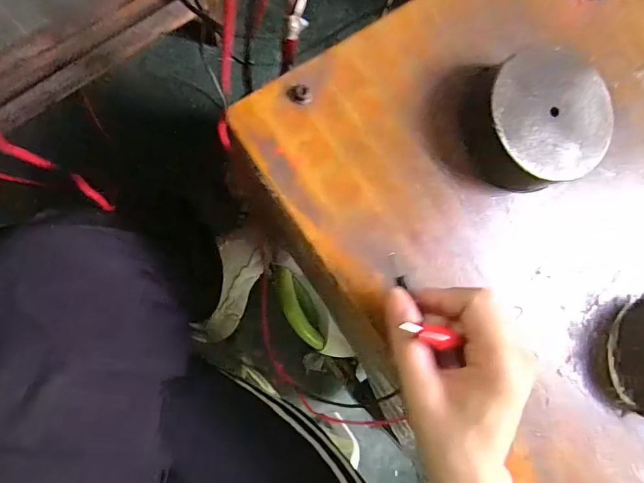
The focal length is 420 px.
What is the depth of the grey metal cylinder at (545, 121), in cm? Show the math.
Edges: (458, 120), (614, 120)
Actual size ≈ 10.7 cm
Size in the image = 614 − 458 = 156 px
Depth = focal length × actual size / size in the image = 420 × 10.7 / 156 = 28.8 cm
